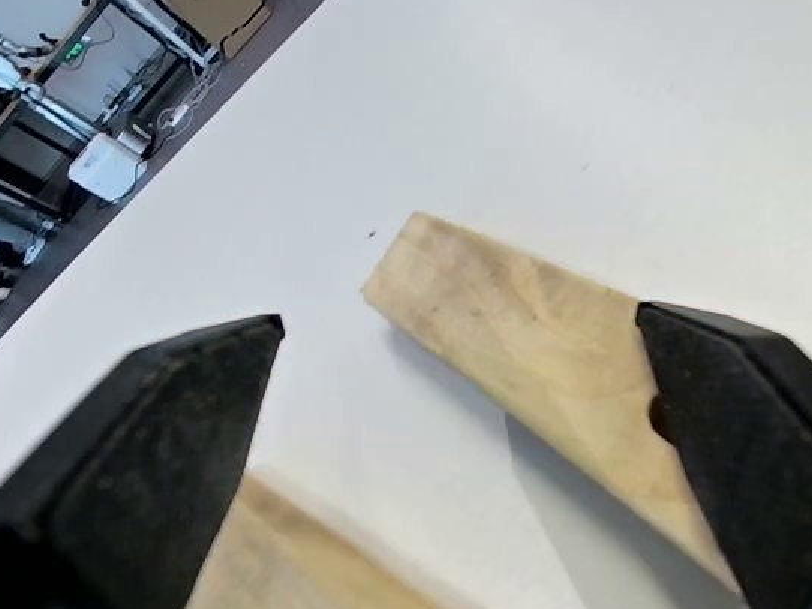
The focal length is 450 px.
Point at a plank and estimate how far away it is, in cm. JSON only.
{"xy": [540, 333], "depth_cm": 11.3}
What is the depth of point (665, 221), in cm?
12.4
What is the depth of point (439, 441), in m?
0.129
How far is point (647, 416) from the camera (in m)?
0.088
